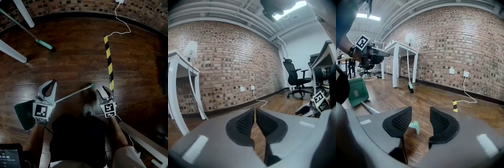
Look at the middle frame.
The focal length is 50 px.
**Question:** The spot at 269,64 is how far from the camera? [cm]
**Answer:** 157 centimetres

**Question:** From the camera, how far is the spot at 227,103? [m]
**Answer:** 0.81 metres

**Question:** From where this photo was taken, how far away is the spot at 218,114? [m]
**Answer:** 0.69 metres

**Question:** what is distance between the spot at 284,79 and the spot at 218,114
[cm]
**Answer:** 282 centimetres

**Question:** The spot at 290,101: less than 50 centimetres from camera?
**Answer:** no

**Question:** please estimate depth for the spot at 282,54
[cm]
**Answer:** 215 centimetres

